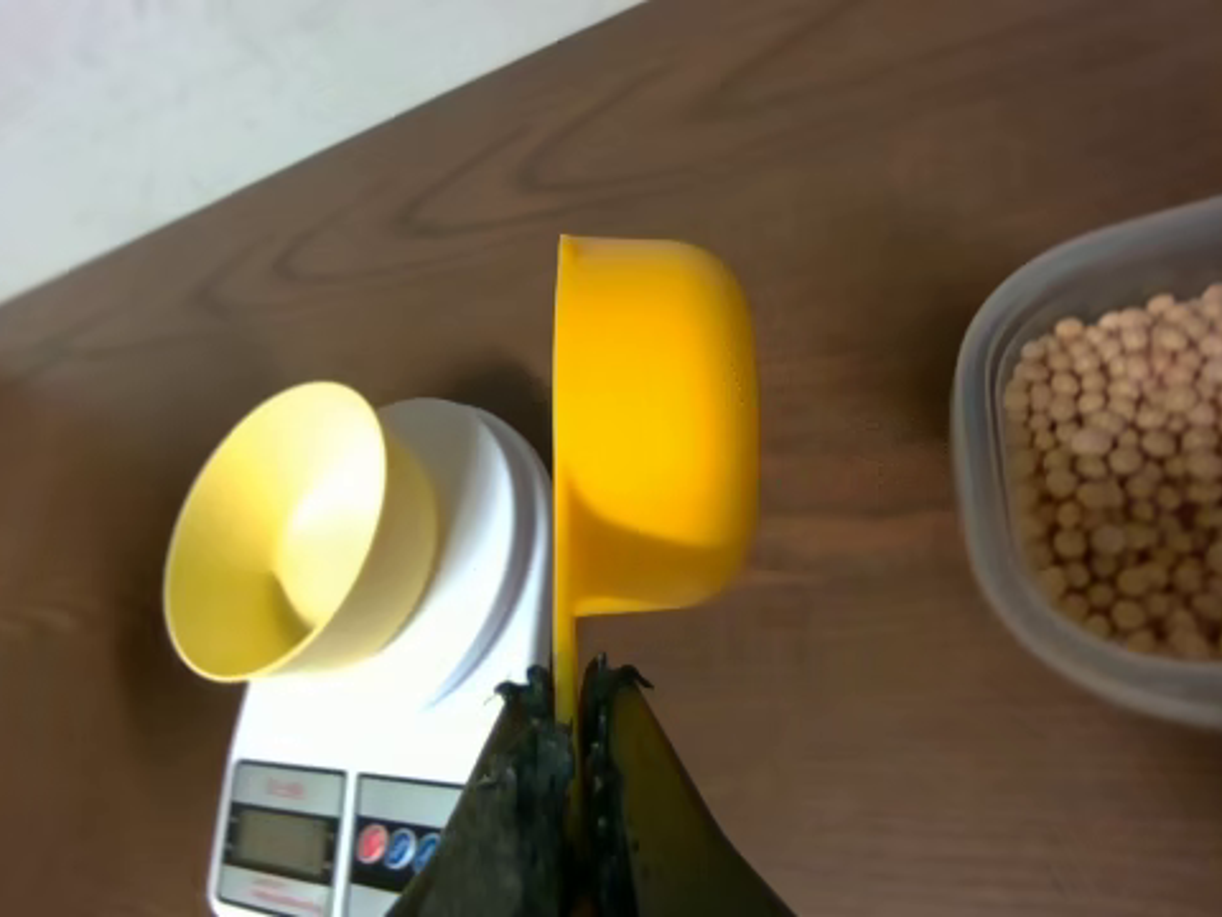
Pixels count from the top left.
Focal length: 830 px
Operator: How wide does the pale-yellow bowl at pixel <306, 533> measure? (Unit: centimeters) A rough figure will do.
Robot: 11 cm.
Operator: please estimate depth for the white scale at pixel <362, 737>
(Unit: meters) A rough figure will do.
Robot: 0.32 m.
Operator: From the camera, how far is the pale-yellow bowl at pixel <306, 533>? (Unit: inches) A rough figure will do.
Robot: 14 in.
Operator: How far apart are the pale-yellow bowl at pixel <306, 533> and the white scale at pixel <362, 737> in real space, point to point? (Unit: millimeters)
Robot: 92 mm.
